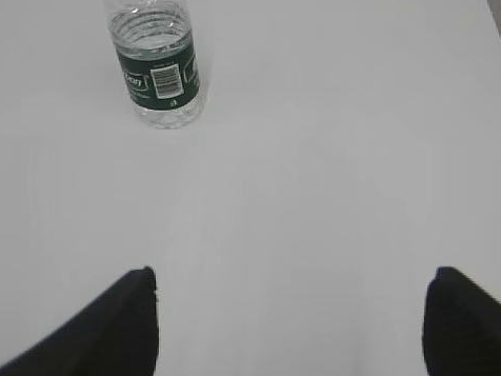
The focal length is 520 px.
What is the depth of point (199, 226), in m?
0.392
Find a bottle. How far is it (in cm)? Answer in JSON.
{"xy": [155, 41], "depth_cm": 37.7}
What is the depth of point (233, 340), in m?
0.340
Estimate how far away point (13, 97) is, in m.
0.470
